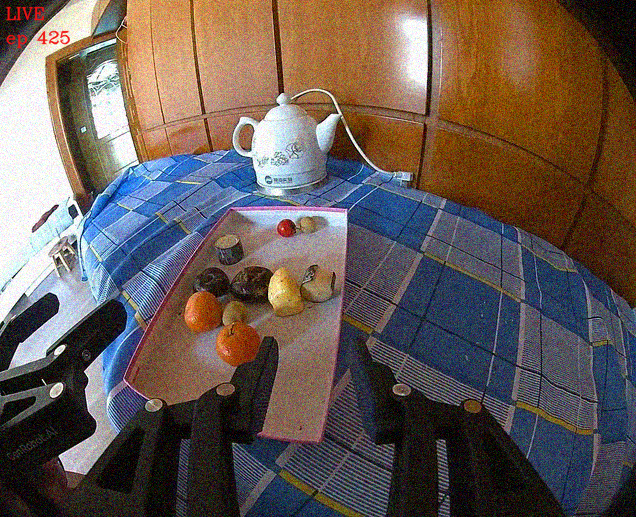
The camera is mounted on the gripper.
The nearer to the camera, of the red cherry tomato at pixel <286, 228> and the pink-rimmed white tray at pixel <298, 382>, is the pink-rimmed white tray.
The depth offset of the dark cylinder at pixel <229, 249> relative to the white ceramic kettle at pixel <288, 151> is -9.7 cm.
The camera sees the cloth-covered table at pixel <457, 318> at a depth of 24.0 cm.
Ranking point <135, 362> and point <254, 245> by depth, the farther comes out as point <254, 245>.
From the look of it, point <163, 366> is 20.2 cm from the camera.
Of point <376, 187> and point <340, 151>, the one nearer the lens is point <376, 187>.
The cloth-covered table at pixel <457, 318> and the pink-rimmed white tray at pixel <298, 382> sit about 18.7 cm from each other.
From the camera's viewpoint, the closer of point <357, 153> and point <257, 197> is point <257, 197>.
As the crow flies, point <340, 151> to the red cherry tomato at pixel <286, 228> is 34.1 cm.
